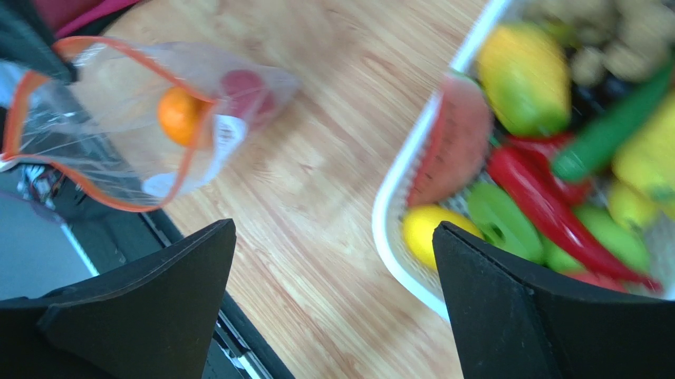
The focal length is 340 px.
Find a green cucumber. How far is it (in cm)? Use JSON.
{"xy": [584, 157], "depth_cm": 26.0}
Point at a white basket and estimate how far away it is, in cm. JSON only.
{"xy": [418, 278], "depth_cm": 32.0}
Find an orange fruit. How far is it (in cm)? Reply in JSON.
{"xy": [181, 108], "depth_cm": 40.8}
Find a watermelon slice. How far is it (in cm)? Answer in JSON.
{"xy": [457, 149], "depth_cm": 33.4}
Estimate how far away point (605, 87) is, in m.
0.279
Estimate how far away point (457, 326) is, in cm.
12.0
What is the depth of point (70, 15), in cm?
55.4
